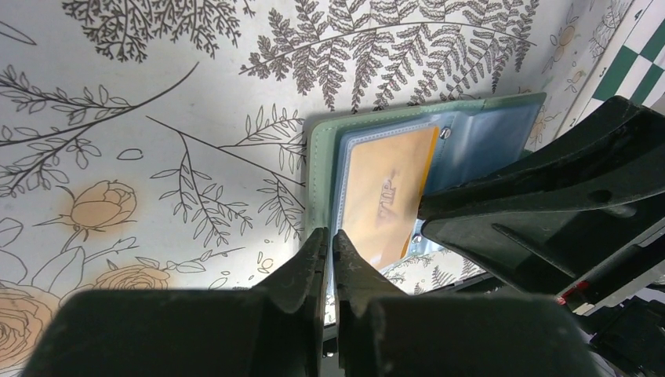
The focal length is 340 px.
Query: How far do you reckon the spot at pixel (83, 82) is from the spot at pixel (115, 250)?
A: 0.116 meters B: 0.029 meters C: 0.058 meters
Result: C: 0.058 meters
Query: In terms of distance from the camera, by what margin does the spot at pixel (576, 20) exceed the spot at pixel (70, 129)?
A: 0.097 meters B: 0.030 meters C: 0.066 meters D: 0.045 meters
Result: A: 0.097 meters
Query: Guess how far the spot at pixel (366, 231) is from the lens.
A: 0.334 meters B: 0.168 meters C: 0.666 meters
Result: B: 0.168 meters
